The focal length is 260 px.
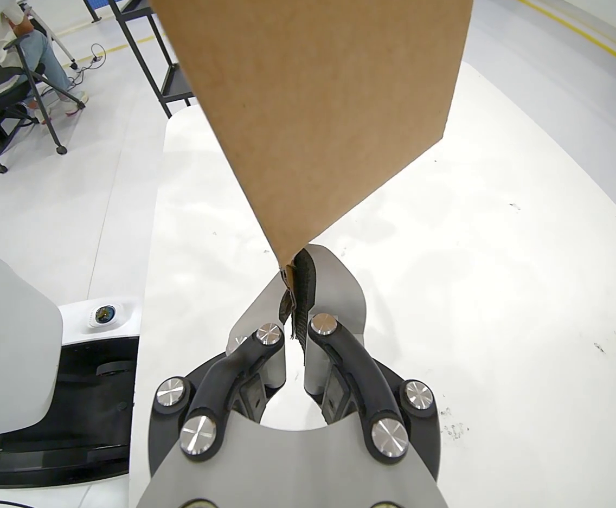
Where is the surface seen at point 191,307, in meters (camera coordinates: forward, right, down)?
(0.292, -0.137, 0.063)

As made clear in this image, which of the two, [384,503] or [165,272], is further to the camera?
[165,272]

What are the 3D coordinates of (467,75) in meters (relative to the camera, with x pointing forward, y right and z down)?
(0.473, 0.297, -0.334)

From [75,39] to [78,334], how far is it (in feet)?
12.316

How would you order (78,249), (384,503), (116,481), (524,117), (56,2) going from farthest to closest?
1. (56,2)
2. (78,249)
3. (116,481)
4. (524,117)
5. (384,503)

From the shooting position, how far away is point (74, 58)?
85.18 inches

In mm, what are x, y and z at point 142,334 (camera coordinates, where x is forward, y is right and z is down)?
(281, -186, 90)

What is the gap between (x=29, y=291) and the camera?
0.867 feet

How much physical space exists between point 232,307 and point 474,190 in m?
0.340

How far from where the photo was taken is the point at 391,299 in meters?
0.275

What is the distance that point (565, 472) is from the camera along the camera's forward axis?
0.183 metres

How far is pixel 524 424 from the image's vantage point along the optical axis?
20.5 centimetres

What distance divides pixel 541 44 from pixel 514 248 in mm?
2750

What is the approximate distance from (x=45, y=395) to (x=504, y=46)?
296.9 centimetres

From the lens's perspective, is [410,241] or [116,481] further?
[116,481]

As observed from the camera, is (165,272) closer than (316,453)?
No

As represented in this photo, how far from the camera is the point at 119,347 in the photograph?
62.8 centimetres

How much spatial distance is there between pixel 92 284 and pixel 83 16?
3.587 m

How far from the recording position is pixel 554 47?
5.970 feet

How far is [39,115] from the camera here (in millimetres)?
1691

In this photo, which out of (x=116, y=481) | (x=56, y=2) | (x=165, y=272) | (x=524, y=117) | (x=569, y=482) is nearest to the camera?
(x=569, y=482)

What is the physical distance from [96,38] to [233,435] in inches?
157.03

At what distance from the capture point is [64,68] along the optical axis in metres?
2.100
